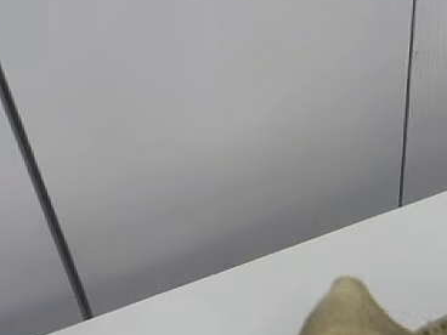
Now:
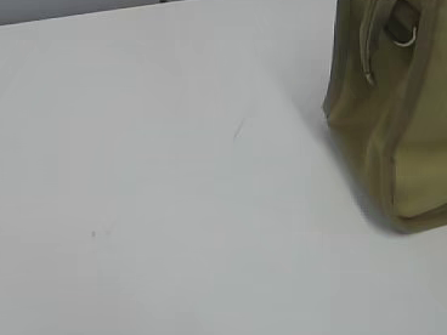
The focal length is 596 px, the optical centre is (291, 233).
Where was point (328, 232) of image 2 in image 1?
out of view
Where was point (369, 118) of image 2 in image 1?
out of view
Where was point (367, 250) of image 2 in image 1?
out of view
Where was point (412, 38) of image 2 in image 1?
out of view
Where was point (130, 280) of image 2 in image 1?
out of view
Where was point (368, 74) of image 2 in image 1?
out of view
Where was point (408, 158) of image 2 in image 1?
out of view
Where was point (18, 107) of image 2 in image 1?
out of view
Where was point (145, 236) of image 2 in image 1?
out of view
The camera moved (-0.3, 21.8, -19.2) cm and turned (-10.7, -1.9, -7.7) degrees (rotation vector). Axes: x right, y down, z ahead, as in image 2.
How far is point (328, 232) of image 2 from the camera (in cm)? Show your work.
Same point in image 1: out of view, so can't triangulate
Estimated depth ≈ 44.8 cm
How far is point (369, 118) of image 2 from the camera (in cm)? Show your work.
Same point in image 1: out of view, so can't triangulate
Estimated depth ≈ 46.6 cm
